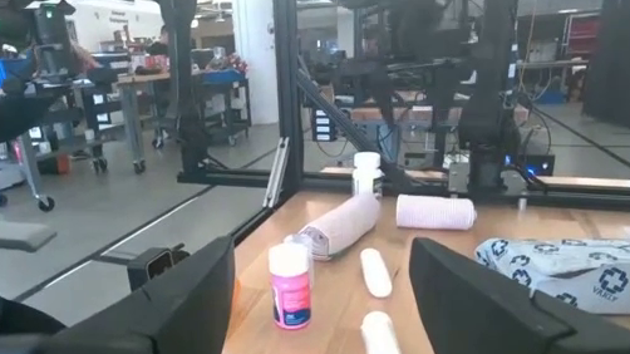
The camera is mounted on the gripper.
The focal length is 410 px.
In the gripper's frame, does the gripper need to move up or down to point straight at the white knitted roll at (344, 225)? down
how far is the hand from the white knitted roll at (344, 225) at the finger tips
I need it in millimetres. 430
